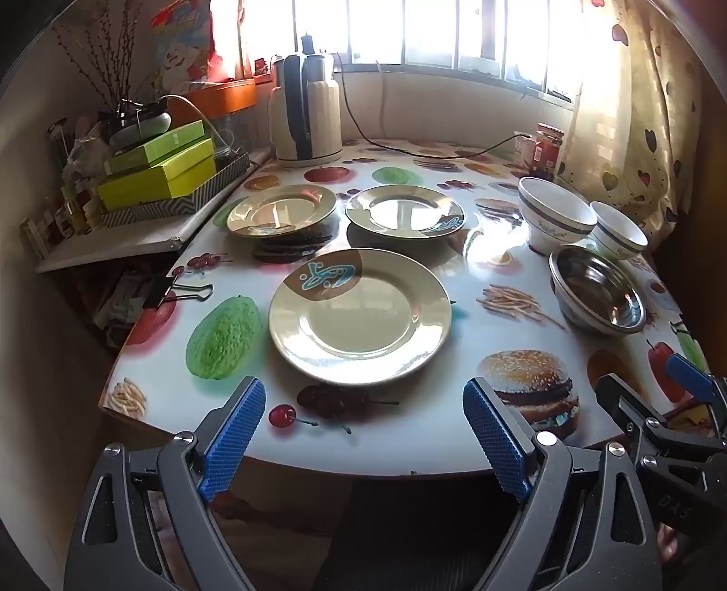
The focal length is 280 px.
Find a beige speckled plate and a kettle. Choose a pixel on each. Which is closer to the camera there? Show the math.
Beige speckled plate: at (357, 317), depth: about 22.8 cm
Kettle: at (304, 109), depth: about 37.7 cm
Depths: 22.8 < 37.7
Closer: beige speckled plate
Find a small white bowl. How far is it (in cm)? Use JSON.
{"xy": [556, 216], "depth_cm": 23.1}
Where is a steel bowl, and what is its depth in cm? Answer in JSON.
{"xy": [596, 296], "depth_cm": 23.0}
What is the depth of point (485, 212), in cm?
35.9
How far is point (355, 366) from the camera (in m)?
0.192
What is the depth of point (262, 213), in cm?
34.7
